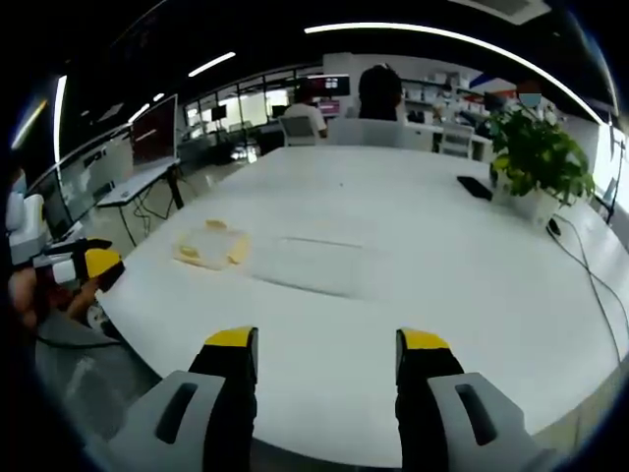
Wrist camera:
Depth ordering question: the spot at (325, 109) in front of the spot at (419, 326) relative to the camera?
No
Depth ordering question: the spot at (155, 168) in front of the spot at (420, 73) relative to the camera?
Yes
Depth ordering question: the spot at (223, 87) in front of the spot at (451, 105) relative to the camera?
No
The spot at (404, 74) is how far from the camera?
376 centimeters
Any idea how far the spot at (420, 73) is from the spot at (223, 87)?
533 centimeters
